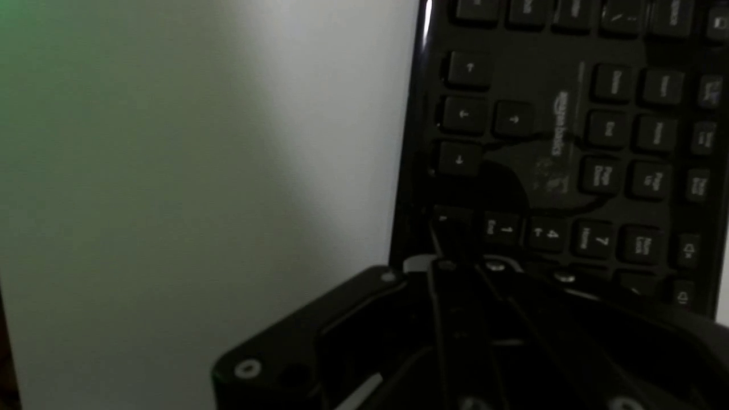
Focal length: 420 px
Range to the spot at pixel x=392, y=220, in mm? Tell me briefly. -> Estimated at 189 mm.
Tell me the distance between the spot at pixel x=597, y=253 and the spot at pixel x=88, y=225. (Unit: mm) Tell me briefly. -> They're about 220 mm apart.
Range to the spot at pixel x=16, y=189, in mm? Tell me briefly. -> 187 mm from the camera.
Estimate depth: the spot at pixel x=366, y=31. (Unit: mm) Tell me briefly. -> About 186 mm from the camera.
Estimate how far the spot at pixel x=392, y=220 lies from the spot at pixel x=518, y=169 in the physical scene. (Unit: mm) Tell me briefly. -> Roughly 58 mm.
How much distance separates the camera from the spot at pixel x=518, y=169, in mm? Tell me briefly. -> The spot at pixel x=518, y=169 sits about 174 mm away.
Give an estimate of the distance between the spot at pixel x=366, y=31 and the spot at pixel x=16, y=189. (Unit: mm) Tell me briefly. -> I'd say 172 mm.
